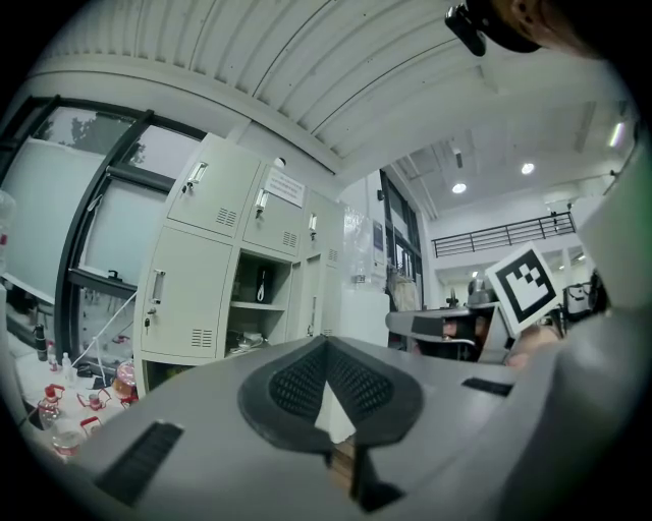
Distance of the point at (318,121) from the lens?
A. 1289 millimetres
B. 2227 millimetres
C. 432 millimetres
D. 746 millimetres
A
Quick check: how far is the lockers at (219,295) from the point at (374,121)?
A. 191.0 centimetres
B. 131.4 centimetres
A
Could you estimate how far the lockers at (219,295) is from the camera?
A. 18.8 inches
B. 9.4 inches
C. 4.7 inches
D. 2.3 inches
A
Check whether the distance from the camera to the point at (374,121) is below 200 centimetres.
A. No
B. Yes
B
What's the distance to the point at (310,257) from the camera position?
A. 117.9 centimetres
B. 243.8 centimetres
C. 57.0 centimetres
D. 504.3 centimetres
C
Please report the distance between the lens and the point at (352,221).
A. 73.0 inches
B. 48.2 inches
B
